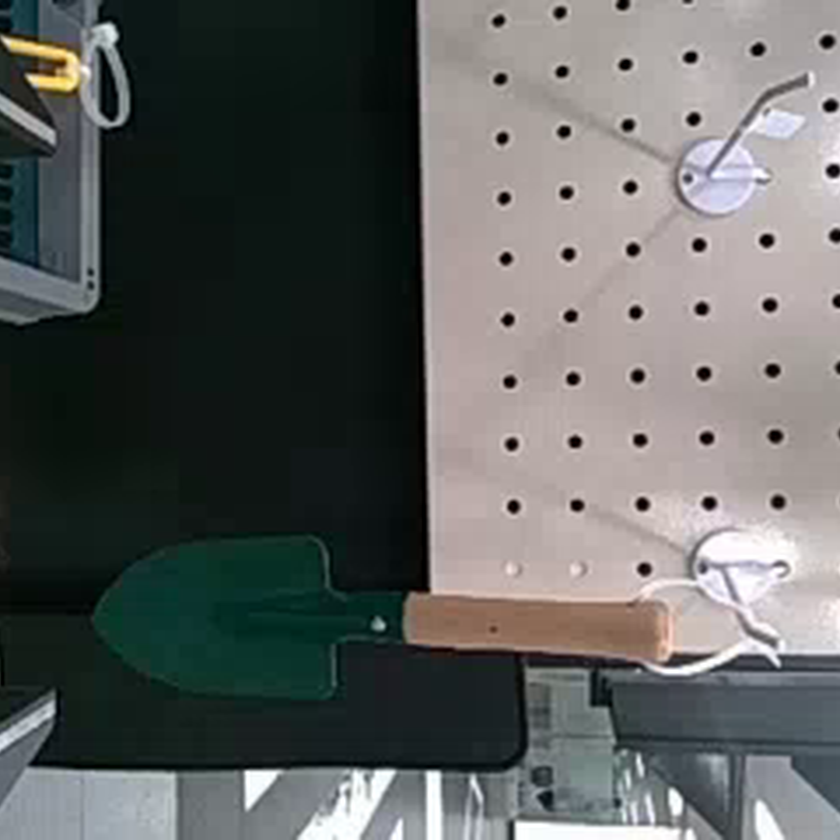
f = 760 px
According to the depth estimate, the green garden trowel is 0.284 m from the camera.
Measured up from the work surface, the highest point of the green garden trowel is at 0.138 m.
